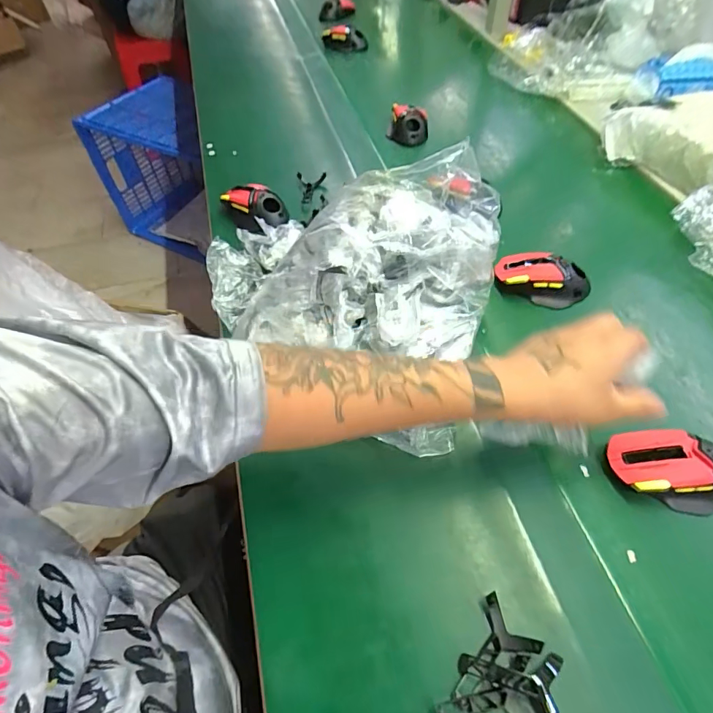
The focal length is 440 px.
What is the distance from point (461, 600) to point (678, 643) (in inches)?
6.80

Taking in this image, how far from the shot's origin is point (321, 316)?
0.51 meters

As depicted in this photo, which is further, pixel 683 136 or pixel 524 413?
pixel 683 136

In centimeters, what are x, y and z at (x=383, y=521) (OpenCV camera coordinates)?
(2.6, 15.7, 41.6)

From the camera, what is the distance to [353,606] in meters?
0.38

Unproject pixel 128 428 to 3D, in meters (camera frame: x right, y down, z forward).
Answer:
(-0.137, 0.043, 0.265)

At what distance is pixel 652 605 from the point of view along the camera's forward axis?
1.212ft

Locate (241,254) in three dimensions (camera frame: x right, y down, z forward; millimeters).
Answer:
(-154, -136, 587)

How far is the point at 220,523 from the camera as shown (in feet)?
1.62

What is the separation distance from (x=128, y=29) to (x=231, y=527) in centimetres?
202.9

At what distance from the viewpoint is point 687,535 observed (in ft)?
1.30

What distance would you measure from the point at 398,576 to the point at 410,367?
0.626ft

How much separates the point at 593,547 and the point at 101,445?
0.41m

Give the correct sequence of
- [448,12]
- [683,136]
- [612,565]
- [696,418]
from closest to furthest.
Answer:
[612,565] → [696,418] → [683,136] → [448,12]

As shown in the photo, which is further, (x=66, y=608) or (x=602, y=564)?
(x=602, y=564)

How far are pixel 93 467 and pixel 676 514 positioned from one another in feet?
1.58

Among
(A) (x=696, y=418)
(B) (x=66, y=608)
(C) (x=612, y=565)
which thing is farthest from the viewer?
(A) (x=696, y=418)

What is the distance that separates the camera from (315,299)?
1.650ft

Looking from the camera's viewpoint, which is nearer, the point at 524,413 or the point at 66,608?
the point at 66,608

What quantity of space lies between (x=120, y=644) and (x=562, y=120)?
101.7cm

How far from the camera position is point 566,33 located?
85.1cm

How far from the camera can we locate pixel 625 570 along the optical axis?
38.4 cm

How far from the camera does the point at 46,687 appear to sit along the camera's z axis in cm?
22.0
